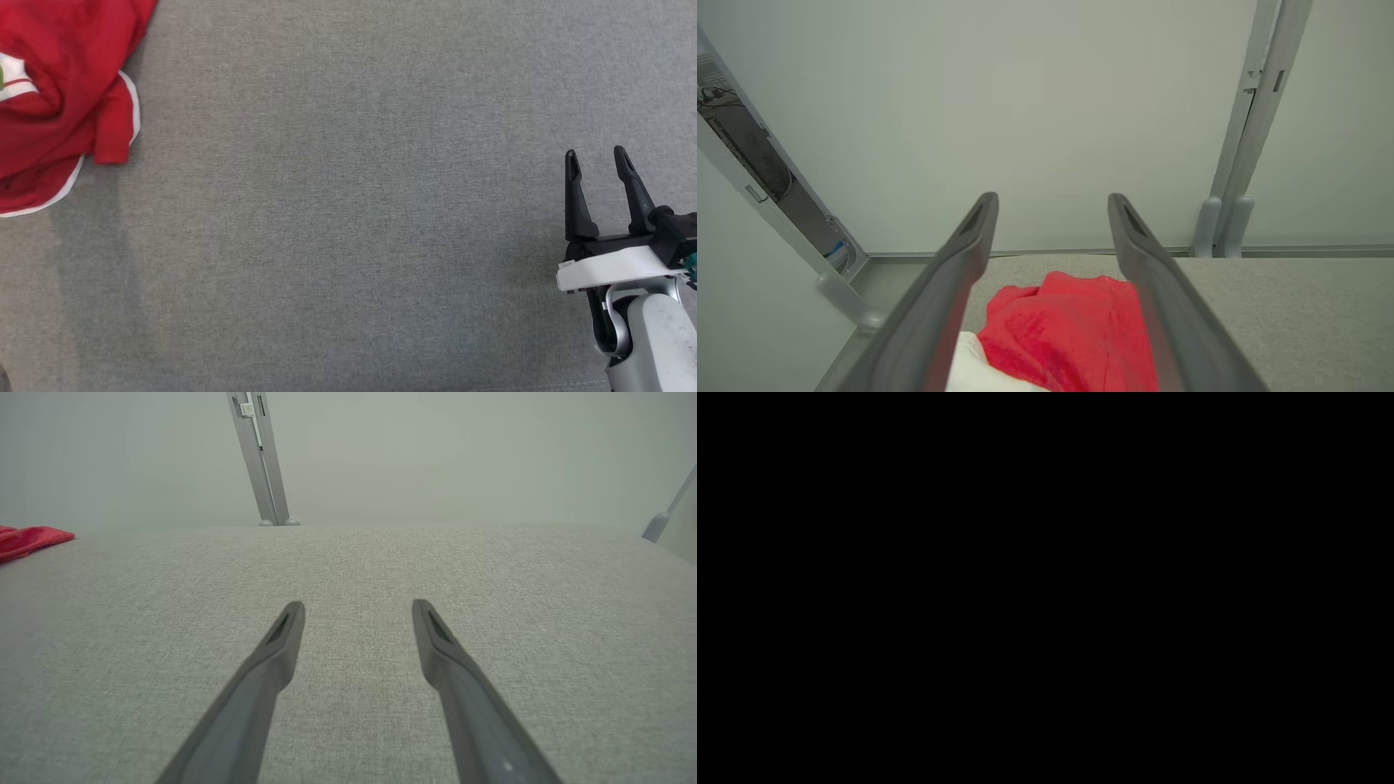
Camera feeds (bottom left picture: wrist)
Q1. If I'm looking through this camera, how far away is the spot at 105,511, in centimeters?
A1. 67.5 cm

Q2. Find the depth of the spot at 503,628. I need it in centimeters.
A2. 18.5 cm

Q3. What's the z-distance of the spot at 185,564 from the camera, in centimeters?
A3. 27.4 cm

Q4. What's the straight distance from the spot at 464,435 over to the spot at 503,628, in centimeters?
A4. 51.0 cm

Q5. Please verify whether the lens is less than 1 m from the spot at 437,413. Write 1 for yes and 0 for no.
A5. 1

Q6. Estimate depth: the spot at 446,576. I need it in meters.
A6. 0.235 m

